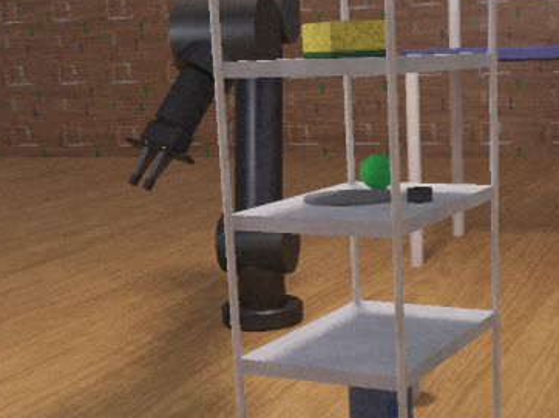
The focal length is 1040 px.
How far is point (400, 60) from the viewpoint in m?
0.932

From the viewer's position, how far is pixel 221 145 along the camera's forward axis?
101.7 cm

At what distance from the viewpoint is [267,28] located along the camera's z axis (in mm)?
1415

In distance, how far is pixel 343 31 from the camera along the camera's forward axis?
100.4 cm

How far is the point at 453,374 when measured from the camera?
147.1 cm

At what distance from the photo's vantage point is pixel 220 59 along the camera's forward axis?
3.301 feet

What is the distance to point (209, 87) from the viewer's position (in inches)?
54.92
